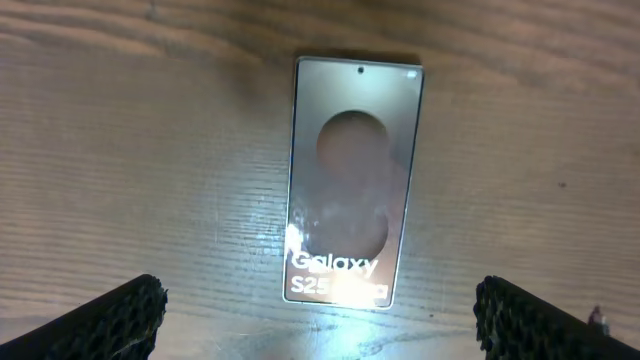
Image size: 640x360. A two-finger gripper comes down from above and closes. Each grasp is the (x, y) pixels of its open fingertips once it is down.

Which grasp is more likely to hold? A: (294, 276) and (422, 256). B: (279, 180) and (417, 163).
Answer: B

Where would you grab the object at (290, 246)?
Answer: [[278, 186], [414, 195]]

